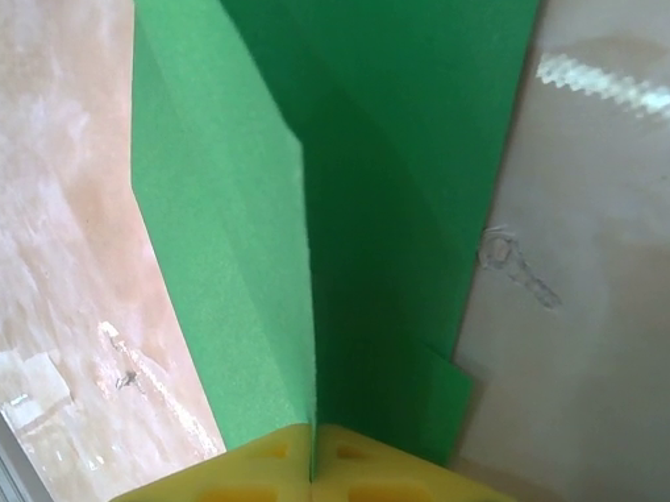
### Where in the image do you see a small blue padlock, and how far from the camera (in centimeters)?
no small blue padlock in this image

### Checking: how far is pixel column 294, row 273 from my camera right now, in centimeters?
10.3

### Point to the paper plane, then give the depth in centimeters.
column 391, row 131, 8.2 centimeters

